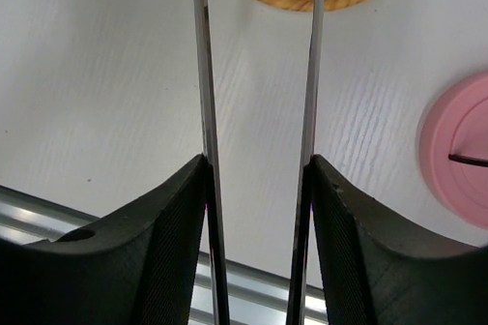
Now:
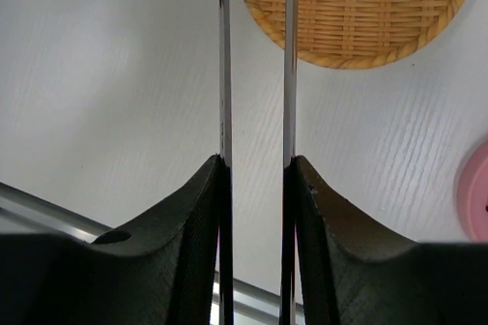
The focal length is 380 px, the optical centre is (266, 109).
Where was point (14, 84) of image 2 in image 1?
out of view
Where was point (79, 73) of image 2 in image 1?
[0, 20]
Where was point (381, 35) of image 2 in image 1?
out of view
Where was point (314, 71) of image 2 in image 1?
[272, 13]
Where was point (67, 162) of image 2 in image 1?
out of view
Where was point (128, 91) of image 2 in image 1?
[60, 41]
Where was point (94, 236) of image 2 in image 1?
[24, 210]
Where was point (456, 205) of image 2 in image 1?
[418, 156]
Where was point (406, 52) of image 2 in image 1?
out of view
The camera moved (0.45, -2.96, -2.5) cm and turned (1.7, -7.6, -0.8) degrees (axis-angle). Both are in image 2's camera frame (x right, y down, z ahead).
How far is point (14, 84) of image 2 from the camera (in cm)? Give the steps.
Same point in image 1: out of view, so can't triangulate
Depth ≈ 35.2 cm
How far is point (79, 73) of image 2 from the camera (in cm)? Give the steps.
Same point in image 1: (0, 20)
Lens distortion: small
With the camera's turn undone = (0, 20) rotated by (-1.7, 7.6, 0.8) degrees = (71, 35)
Parallax in y = 35 - 73 = -38 px
Pixels from centre = 35 - 109 = -74 px
Depth = (focal length × move down - pixels from centre × move ahead) / parallax = (380 × (-2.96) - (-74) × (-2.5)) / (-38) = (-1124.8 - 185) / (-38) = -1309.8 / (-38) = 34.5 cm
